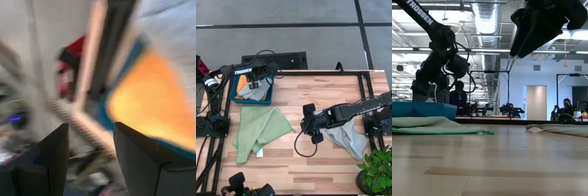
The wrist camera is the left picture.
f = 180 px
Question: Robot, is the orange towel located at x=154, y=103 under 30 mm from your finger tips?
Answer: Nope.

